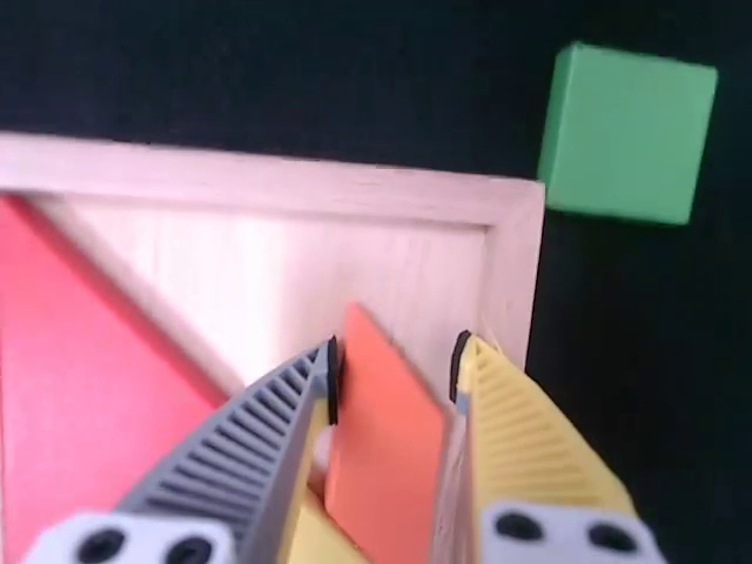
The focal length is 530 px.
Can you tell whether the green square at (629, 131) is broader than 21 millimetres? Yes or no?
Yes.
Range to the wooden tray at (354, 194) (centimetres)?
12.3 centimetres.
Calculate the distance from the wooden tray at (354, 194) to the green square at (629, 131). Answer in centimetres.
6.3 centimetres.
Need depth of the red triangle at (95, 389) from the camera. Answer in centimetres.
12.4 centimetres.
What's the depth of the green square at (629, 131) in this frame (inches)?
4.7 inches.
